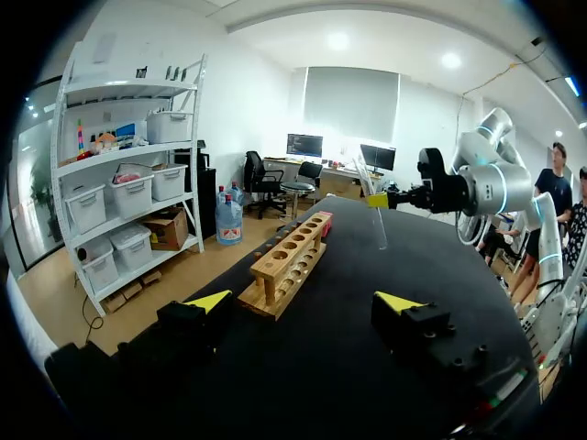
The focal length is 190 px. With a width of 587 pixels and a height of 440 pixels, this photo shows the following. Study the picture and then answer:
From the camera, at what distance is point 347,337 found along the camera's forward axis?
0.756ft

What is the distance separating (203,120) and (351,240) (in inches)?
80.41

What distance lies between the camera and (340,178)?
5.434ft

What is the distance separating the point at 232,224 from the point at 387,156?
7.156 ft

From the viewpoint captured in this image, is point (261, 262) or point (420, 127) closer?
point (261, 262)

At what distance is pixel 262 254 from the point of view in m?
0.398

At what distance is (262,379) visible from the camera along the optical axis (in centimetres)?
16.2

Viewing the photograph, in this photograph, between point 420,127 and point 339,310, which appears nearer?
point 339,310

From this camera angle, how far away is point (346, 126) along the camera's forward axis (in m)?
2.583

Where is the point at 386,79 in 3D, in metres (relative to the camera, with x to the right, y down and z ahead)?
(1.217, -2.094, 2.014)

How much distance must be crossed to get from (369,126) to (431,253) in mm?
2538

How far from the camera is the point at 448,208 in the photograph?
0.261 m

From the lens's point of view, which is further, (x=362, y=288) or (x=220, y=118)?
(x=220, y=118)

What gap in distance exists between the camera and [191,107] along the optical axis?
1469 mm

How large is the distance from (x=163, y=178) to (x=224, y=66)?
158.6 cm

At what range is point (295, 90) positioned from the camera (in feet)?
8.820

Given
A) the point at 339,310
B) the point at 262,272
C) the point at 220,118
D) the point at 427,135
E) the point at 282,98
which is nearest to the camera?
the point at 262,272

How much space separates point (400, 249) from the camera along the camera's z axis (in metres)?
0.492

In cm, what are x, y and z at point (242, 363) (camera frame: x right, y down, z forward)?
(-7.1, 16.5, 17.7)

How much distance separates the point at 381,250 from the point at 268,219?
7.086ft

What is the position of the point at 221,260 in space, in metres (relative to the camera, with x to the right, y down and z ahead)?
(-0.708, 0.323, 1.568)

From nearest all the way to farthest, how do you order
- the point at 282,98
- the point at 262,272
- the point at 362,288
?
1. the point at 262,272
2. the point at 362,288
3. the point at 282,98

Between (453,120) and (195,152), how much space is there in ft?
10.374
